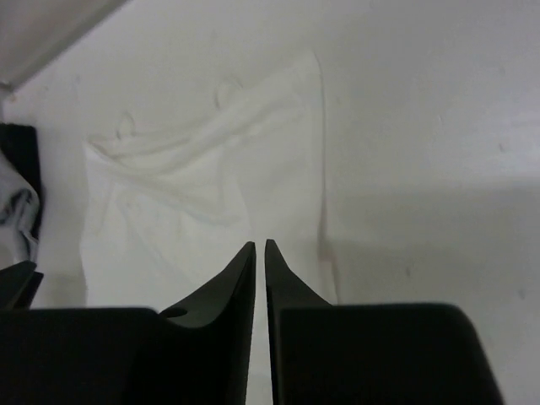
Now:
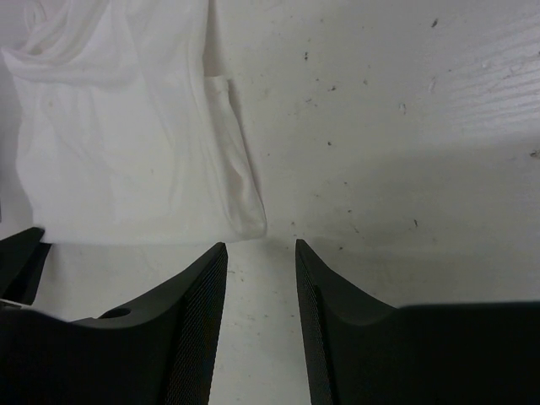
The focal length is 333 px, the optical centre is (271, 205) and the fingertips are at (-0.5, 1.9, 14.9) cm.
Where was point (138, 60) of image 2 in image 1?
[248, 215]
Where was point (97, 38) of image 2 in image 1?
[195, 176]
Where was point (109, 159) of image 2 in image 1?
[191, 277]
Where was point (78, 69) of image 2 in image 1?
[167, 191]
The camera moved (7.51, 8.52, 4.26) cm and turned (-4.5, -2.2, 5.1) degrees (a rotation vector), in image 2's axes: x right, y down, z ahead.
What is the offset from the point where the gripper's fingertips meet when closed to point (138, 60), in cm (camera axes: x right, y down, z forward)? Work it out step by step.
Match in image 1: (248, 215)
Lens distortion: small
With the camera's turn undone = (248, 215) rotated by (4.5, 2.2, -5.1) degrees = (261, 190)
Shift in y = 190 - 60 = 130 px
Pixels from centre = 190 - 205 = -15 px
Depth = (focal length * move down - pixels from centre * move ahead) / shift = (333 * 8.52 - (-15) * 4.26) / 130 = (2837.16 - (-63.9)) / 130 = 2901.06 / 130 = 22.3 cm
Right of the camera = (x - centre x) * depth / focal length = (138 - 271) * 22.3 / 333 = -8.9 cm
Down from the camera = (y - centre y) * depth / focal length = (60 - 205) * 22.3 / 333 = -9.7 cm
Offset = (right, down, depth) - fingertips = (-8.9, -9.7, 22.3) - (-0.5, 1.9, 14.9) = (-8.4, -11.6, 7.4) cm
Between the fingers? no
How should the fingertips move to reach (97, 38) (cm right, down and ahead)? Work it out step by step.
Match in image 1: (195, 176)
Lens distortion: small
With the camera's turn undone = (195, 176) rotated by (4.5, 2.2, -5.1) degrees = (204, 156)
Shift in y = 156 - 38 = 118 px
Pixels from centre = 156 - 205 = -49 px
Depth = (focal length * move down - pixels from centre * move ahead) / shift = (333 * 8.52 - (-49) * 4.26) / 118 = (2837.16 - (-208.74)) / 118 = 3045.9 / 118 = 25.8 cm
Right of the camera ~ -13.7 cm
Down from the camera ~ -13.1 cm
Offset = (right, down, depth) - fingertips = (-13.7, -13.1, 25.8) - (-0.5, 1.9, 14.9) = (-13.2, -15.0, 10.9) cm
Between the fingers? no
